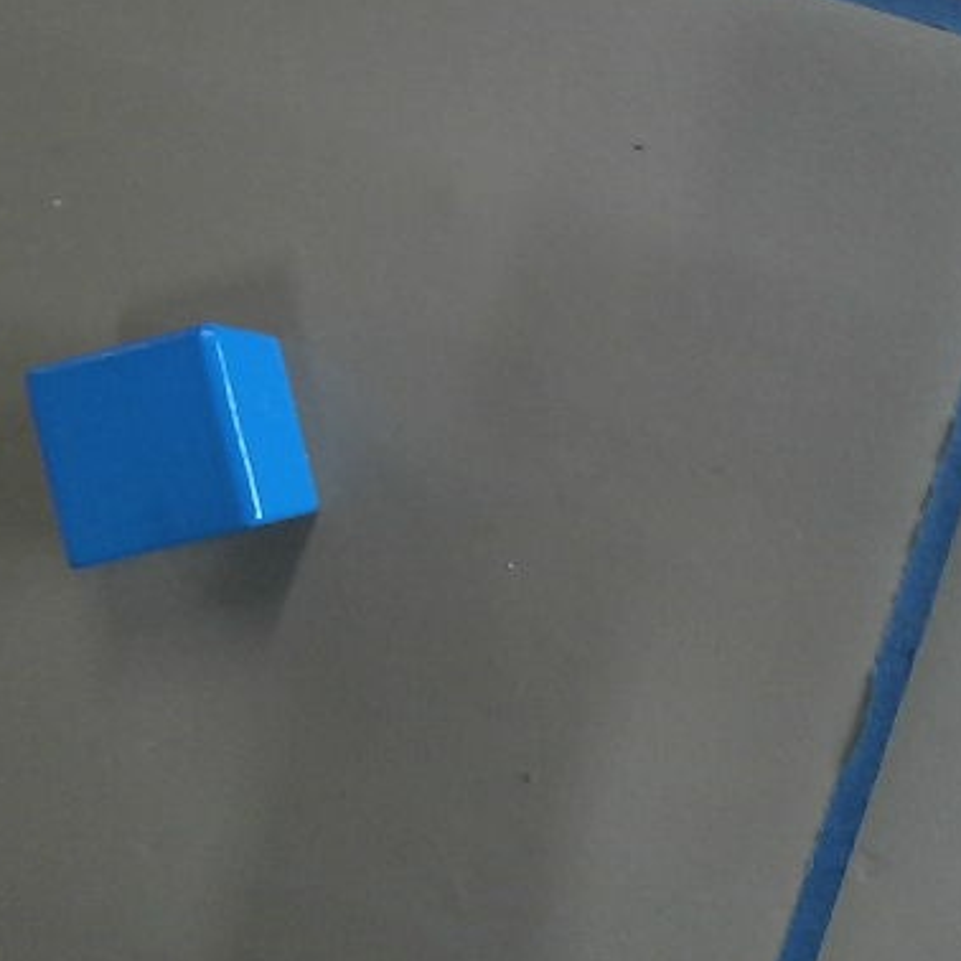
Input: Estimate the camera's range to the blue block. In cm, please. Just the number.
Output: 28.2
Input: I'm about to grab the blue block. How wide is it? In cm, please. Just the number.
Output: 6.4
